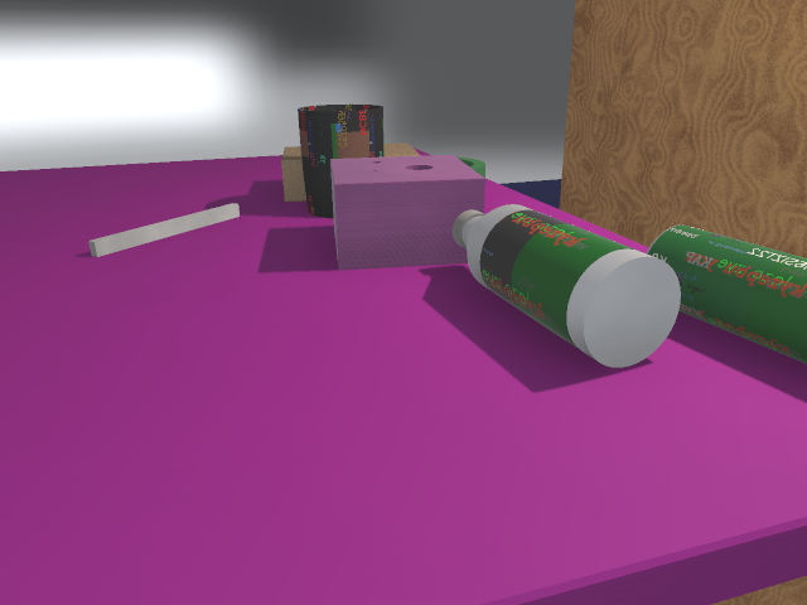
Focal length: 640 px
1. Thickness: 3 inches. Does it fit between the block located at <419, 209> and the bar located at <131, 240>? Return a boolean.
true
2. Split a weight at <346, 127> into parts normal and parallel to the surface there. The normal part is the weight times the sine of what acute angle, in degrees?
0
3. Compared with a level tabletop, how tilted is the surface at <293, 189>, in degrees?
90
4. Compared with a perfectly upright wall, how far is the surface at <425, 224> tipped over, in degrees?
0
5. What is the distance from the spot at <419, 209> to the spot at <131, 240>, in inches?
11
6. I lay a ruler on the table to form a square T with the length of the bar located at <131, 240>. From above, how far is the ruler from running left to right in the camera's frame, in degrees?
33
